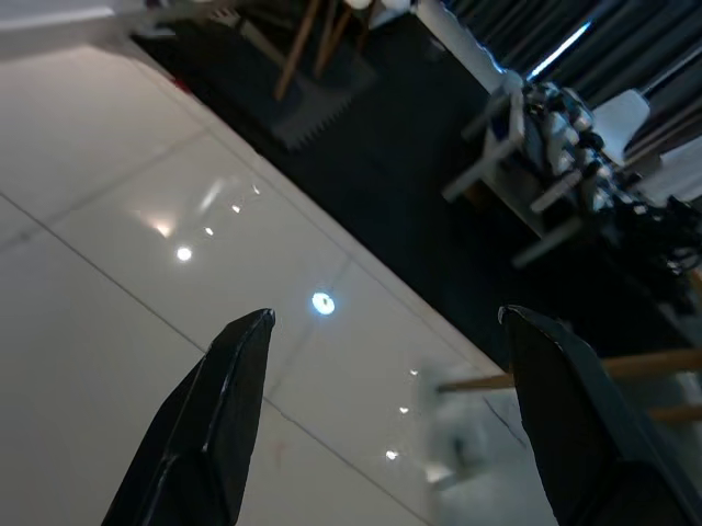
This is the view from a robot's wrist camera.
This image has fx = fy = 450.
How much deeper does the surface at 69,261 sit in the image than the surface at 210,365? 90.1 cm
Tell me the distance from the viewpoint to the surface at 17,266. 91.8 cm
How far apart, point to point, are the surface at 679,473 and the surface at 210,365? 7.6 cm
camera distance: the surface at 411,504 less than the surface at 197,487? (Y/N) N
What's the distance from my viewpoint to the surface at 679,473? 6.2 cm
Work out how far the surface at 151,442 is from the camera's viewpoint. 6.9 cm
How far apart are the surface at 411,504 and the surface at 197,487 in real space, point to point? 119.6 cm
